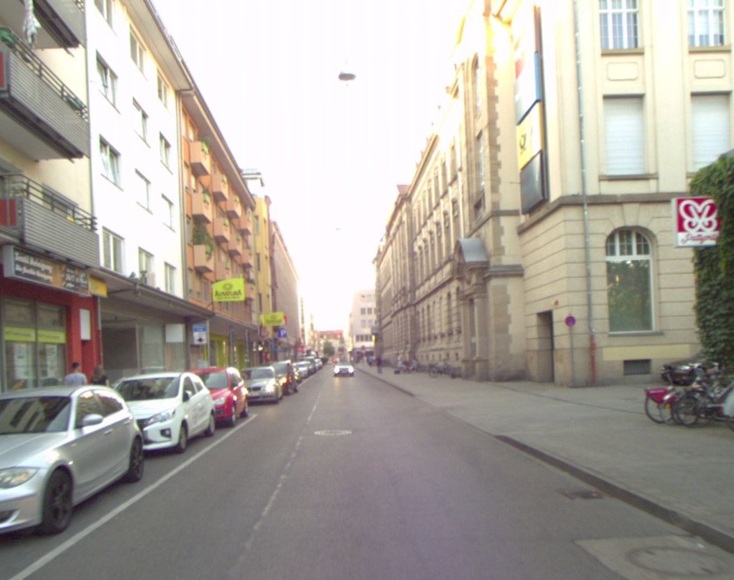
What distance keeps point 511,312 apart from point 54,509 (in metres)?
25.9

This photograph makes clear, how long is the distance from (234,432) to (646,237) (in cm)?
1824

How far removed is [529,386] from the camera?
26471mm

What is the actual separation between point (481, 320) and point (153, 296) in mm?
15916

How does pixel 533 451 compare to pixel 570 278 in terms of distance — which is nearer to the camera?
pixel 533 451

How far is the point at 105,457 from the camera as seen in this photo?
24.0 ft

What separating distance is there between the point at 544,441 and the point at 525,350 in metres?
19.0

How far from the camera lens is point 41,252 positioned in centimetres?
1296

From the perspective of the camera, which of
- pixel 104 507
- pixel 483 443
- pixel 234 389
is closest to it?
pixel 104 507

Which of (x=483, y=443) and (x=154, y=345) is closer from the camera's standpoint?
(x=483, y=443)

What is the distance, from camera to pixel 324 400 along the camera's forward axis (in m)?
24.2

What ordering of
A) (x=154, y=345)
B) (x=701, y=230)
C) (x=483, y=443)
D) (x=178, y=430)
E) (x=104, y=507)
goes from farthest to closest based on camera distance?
(x=154, y=345), (x=701, y=230), (x=483, y=443), (x=178, y=430), (x=104, y=507)

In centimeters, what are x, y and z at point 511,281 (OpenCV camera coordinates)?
(670, -27, 3009)

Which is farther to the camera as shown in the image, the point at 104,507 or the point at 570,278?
the point at 570,278

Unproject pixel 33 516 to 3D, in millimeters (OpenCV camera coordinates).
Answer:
(-3035, 2062, 5501)

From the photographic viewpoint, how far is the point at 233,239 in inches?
1786

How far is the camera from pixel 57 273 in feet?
46.6

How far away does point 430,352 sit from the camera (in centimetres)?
5385

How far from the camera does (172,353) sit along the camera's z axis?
2857cm

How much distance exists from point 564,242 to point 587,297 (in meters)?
2.26

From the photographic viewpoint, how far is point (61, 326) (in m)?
17.5

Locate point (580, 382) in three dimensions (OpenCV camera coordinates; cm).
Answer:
(810, 359, 2411)

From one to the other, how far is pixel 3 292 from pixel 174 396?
15.0 feet
